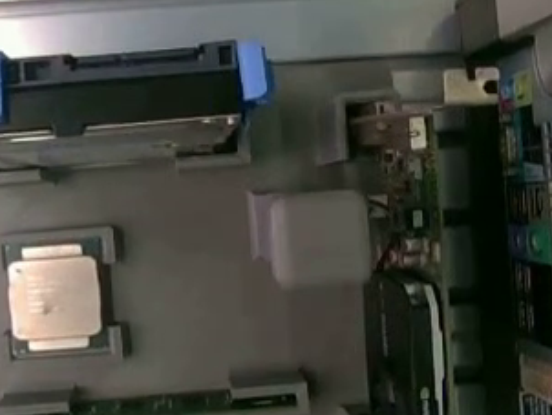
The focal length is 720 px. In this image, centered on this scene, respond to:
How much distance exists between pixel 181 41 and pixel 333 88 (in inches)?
3.14

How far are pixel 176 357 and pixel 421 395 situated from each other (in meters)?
0.12

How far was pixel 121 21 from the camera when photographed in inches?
14.00

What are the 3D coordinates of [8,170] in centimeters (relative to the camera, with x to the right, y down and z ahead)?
(-11.7, -1.6, 30.4)

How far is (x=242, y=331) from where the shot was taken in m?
0.36

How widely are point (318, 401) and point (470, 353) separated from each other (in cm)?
8.1

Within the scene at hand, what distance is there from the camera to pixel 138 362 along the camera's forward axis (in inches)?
13.76

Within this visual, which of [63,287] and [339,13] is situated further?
[339,13]

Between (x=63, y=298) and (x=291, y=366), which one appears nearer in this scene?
(x=63, y=298)

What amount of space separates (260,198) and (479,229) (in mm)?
115

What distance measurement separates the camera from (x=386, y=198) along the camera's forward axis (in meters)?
0.33

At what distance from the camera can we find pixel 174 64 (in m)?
0.20

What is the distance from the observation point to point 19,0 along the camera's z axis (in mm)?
349

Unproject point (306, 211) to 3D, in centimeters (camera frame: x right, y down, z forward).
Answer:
(0.9, 0.1, 22.1)

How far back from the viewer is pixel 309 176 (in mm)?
361

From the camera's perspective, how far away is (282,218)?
22.1 cm

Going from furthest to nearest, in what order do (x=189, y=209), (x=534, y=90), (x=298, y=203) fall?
(x=189, y=209) → (x=534, y=90) → (x=298, y=203)

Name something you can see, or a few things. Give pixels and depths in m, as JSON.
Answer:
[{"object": "square silver processor", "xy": [53, 297], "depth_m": 0.331}]
